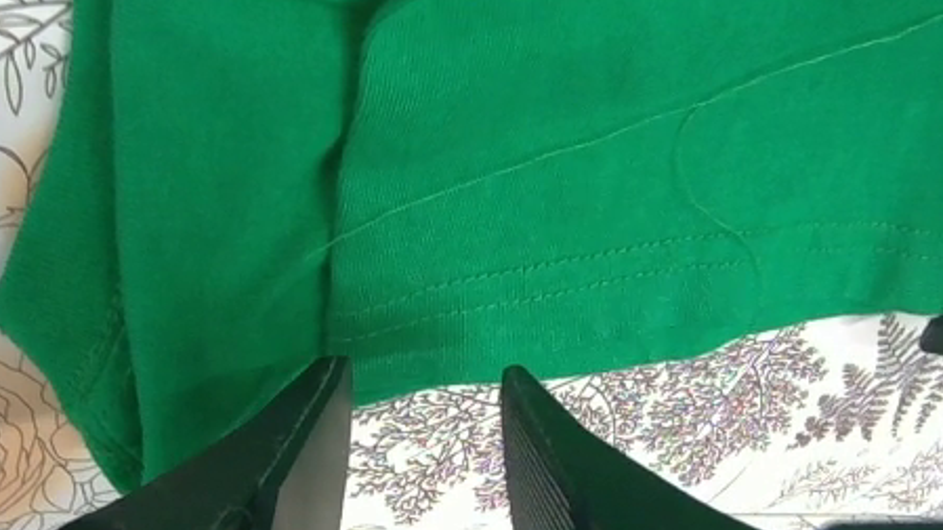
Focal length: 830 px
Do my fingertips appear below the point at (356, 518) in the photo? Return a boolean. False.
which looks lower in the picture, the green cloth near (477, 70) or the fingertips The fingertips.
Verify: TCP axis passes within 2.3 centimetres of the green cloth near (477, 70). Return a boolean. False
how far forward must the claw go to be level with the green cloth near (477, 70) 28 millimetres.
